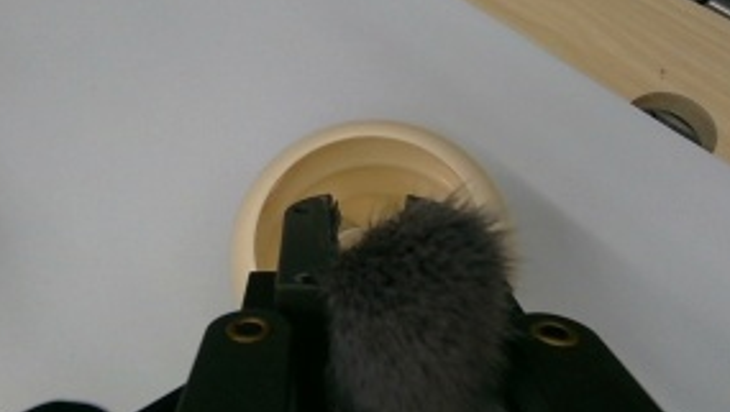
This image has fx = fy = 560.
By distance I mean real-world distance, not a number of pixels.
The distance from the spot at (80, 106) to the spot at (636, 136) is 32.7 centimetres.
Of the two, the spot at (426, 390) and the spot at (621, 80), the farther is the spot at (621, 80).
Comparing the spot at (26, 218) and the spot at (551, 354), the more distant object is the spot at (26, 218).
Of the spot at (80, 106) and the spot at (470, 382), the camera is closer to the spot at (470, 382).
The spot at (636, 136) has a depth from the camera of 30.4 centimetres.
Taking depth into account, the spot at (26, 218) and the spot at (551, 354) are 33.4 centimetres apart.
